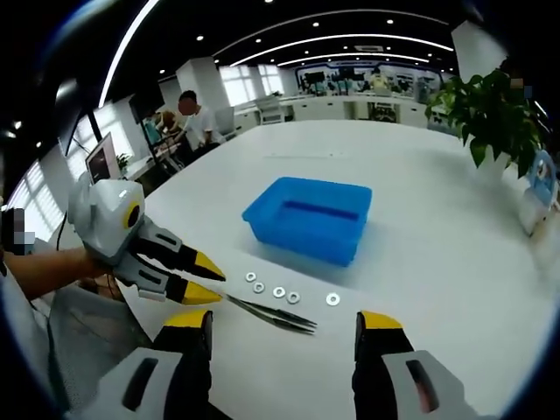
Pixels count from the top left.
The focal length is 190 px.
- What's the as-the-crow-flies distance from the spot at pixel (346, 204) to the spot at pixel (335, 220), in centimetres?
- around 3.1 cm
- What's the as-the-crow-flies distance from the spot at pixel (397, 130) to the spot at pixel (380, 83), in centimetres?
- around 402.7 cm
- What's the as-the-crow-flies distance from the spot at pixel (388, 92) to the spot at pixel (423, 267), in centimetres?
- around 413.0 cm
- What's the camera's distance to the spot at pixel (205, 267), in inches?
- around 7.8 in
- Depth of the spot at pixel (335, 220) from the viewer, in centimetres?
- around 29.2 cm
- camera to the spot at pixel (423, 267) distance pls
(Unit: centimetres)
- around 19.1 cm
